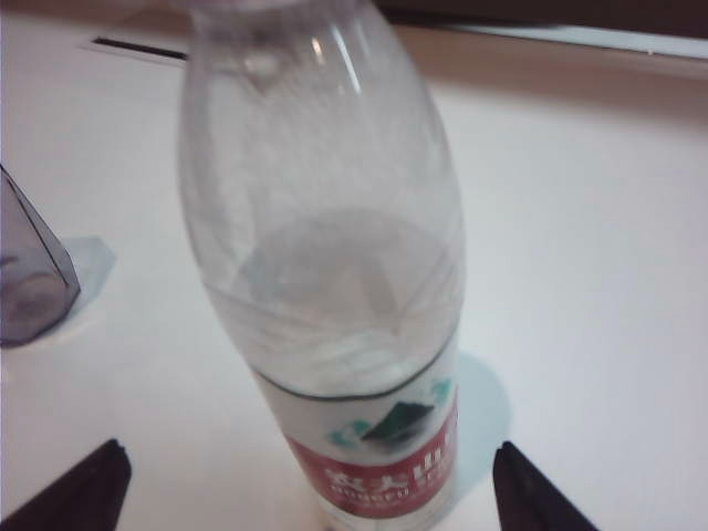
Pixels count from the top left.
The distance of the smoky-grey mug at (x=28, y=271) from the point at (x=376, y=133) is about 25.9cm.
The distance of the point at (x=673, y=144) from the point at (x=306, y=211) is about 25.7cm.
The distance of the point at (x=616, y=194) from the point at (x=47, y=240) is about 35.0cm.
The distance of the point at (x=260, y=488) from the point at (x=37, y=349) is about 17.4cm.
